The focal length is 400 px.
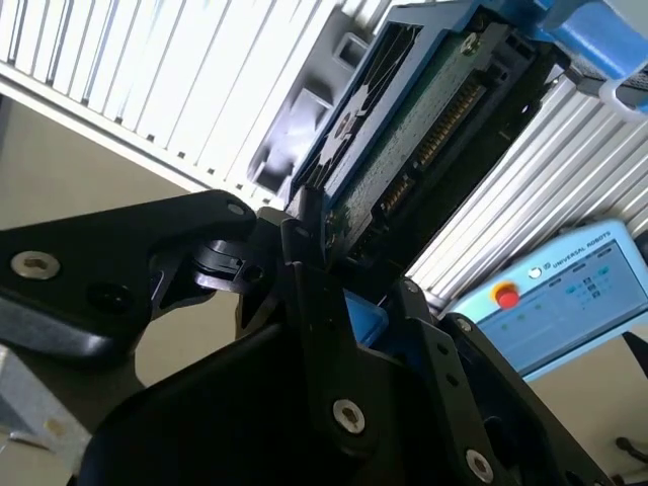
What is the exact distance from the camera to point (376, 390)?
0.275 feet

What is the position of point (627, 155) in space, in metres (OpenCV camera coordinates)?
(0.377, -0.106, 0.491)

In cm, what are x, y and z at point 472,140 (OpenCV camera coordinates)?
(4.1, -2.7, 10.8)

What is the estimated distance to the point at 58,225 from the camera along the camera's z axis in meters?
0.077

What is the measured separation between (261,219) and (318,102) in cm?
36.0

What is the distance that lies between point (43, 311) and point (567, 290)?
0.647m

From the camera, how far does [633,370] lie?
6.009 ft

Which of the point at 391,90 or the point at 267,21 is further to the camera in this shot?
the point at 267,21

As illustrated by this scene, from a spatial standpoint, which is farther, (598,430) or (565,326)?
(598,430)

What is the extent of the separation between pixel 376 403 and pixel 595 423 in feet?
8.502

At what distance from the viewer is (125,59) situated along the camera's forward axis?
0.446 meters

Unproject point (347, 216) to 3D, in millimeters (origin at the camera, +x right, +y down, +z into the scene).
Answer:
(9, -8, 136)

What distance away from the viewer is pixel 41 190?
4.616 ft

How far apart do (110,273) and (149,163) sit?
48.3cm

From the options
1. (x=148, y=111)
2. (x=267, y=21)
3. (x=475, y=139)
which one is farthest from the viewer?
(x=148, y=111)

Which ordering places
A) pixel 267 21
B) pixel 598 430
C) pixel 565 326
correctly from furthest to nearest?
pixel 598 430
pixel 565 326
pixel 267 21

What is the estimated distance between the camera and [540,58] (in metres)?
0.098

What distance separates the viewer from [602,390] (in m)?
1.912

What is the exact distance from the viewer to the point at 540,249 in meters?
0.531

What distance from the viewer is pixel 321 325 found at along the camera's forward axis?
84 mm

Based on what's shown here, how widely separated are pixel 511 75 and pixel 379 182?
46 mm

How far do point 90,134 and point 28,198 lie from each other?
3.989ft

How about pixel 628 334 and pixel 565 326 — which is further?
pixel 628 334
